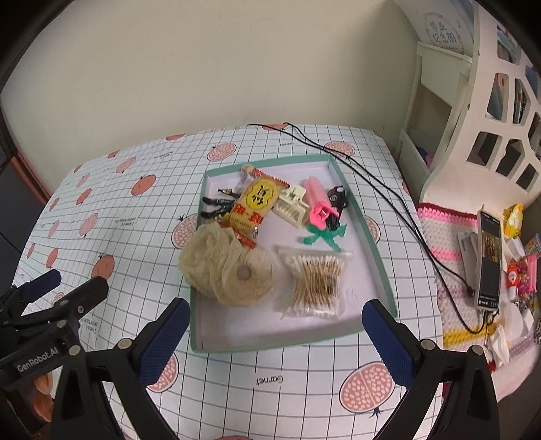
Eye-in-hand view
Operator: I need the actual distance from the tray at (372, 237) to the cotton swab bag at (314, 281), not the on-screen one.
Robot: around 97 millimeters
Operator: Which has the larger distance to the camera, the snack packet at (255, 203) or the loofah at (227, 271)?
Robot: the snack packet
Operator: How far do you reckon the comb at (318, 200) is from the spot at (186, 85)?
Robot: around 507 millimeters
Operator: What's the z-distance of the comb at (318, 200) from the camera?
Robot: around 262 millimeters
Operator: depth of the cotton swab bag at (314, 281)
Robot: around 222 millimeters
